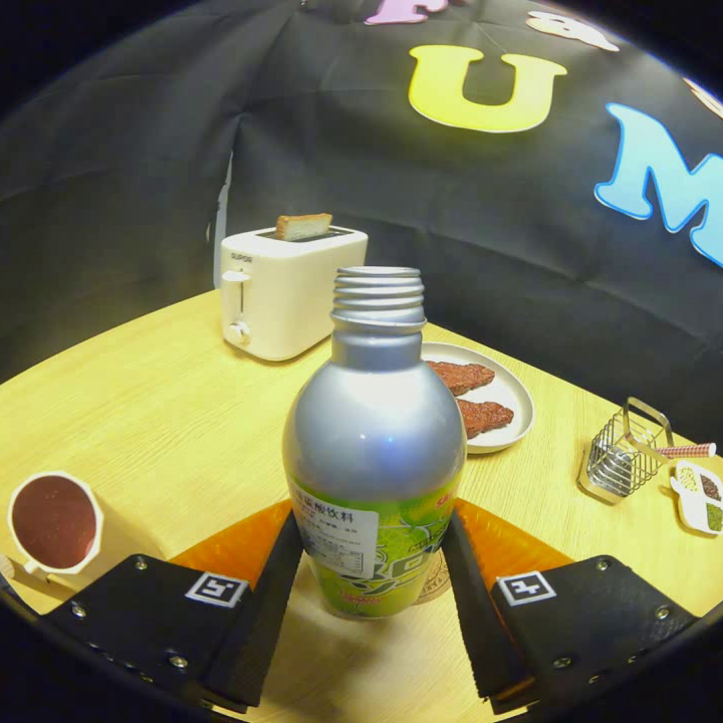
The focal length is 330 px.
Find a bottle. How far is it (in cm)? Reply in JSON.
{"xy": [375, 452], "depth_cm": 8.6}
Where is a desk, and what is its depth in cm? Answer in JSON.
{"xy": [164, 422], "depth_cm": 31.5}
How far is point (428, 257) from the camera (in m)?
0.58
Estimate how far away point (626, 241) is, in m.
0.38
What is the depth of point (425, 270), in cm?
59.6
